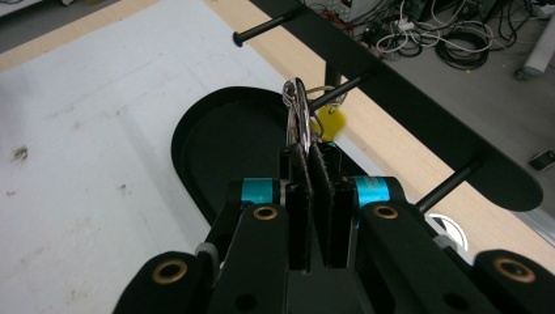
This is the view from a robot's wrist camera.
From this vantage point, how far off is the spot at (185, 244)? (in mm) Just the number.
293
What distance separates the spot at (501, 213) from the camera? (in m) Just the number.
0.309
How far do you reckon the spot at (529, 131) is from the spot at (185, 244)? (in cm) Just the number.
131.5
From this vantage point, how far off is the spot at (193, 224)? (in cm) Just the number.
30.3
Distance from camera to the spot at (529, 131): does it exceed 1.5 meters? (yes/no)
no
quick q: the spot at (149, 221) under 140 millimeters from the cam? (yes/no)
no
